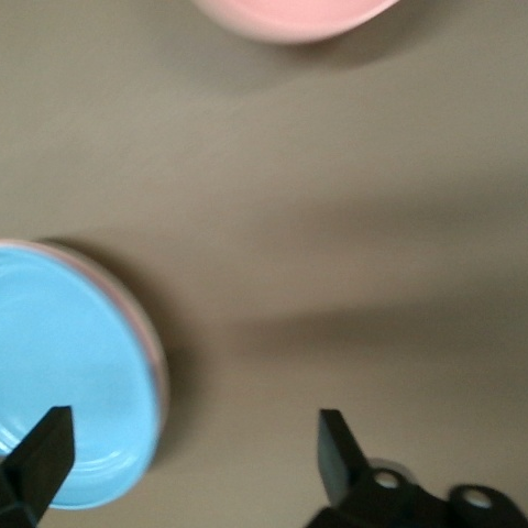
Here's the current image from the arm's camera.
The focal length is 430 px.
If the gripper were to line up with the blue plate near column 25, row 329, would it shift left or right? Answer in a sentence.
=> In the photo, the blue plate near column 25, row 329 is found to the left of the gripper.
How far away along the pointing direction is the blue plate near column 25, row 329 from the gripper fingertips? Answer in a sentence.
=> Measured along the approach axis, the fingertips are short of the blue plate near column 25, row 329 by 145 millimetres.
